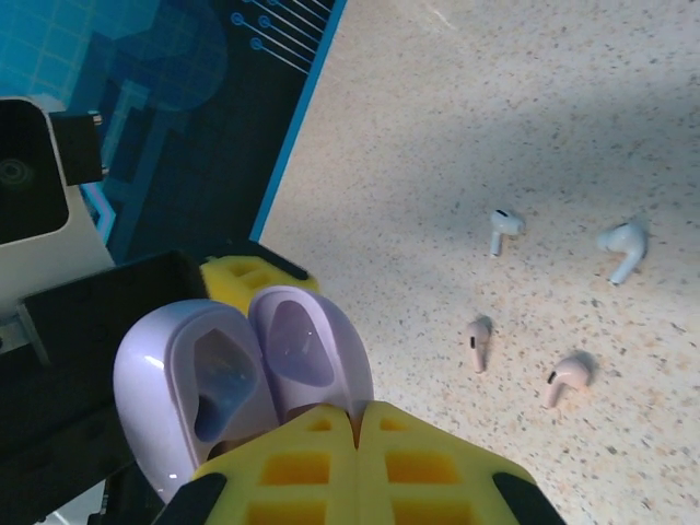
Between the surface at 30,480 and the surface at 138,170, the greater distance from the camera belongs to the surface at 138,170.
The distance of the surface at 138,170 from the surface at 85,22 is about 200 mm.
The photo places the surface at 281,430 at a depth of 77 mm.
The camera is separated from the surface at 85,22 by 571 mm.
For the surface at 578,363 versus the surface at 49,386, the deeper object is the surface at 578,363.
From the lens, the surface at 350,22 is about 620 mm away.
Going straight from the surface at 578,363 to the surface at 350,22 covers 582 mm.
